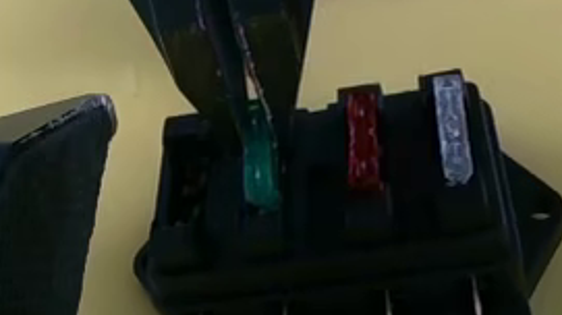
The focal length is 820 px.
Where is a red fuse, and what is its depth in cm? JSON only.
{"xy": [363, 104], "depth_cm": 14.3}
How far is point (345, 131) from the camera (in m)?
0.145
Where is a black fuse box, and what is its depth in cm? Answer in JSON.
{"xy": [409, 239], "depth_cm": 13.2}
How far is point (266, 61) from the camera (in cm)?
12.8
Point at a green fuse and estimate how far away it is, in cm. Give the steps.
Position in the image: (258, 146)
Edges: (256, 102), (262, 207)
Span in pixels = sqrt((262 - 256)^2 + (207 - 102)^2) = 105 px
Actual span: about 1.8 cm
Depth = focal length * actual span / span in pixels = 820 * 1.8 / 105 = 14.1 cm
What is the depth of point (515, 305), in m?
0.140
